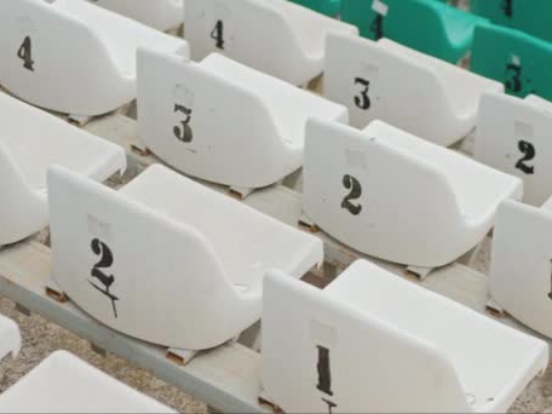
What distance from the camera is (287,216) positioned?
25.8 ft

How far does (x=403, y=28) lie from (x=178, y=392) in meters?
2.82

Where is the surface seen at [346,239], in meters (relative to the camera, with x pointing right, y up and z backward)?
(0.18, -0.08, -7.42)

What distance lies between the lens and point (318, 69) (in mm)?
9415

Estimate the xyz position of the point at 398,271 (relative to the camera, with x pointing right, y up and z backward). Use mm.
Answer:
(317, -167, -7439)

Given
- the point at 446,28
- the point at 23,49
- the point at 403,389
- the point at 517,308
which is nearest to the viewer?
the point at 403,389

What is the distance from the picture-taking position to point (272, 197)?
8016 mm

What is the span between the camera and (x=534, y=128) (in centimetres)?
771

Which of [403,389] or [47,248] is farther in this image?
[47,248]

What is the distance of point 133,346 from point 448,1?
5257mm

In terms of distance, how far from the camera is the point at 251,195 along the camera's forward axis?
8.01m

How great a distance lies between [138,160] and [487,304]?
4.73 feet

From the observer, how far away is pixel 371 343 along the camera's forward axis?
5645 mm

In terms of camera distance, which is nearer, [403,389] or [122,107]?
[403,389]

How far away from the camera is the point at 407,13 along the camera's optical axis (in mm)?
9658

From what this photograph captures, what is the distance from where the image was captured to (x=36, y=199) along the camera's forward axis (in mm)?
7130

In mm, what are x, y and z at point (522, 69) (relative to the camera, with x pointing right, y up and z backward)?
(767, 428, -8980)

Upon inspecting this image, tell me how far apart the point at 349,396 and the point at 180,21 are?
14.3 ft

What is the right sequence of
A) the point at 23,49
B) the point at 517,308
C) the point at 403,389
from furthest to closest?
the point at 23,49 → the point at 517,308 → the point at 403,389

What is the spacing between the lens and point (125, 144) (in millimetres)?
8412

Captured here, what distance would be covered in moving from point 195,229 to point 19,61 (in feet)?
6.66

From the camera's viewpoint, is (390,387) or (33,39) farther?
(33,39)

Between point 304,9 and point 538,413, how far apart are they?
3.16 meters
